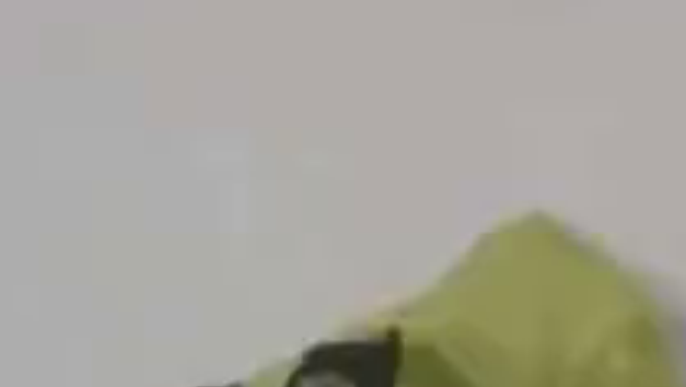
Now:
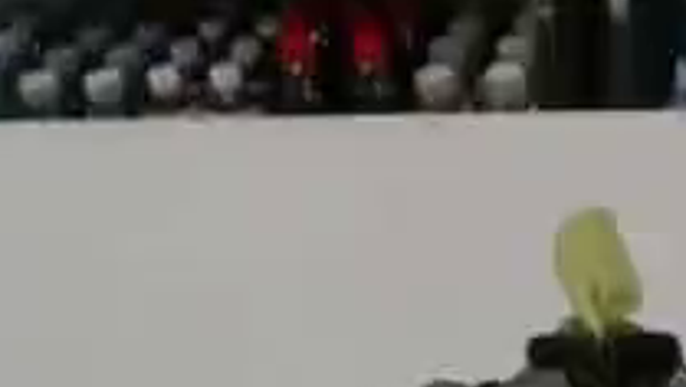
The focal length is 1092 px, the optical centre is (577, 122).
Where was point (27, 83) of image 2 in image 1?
out of view
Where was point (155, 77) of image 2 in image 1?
out of view
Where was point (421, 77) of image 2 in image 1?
out of view
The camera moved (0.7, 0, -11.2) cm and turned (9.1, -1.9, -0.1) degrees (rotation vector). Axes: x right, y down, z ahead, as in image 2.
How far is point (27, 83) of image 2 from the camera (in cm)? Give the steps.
Same point in image 1: out of view, so can't triangulate
Depth ≈ 112.3 cm
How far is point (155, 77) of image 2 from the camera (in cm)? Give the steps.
Same point in image 1: out of view, so can't triangulate
Depth ≈ 110.3 cm
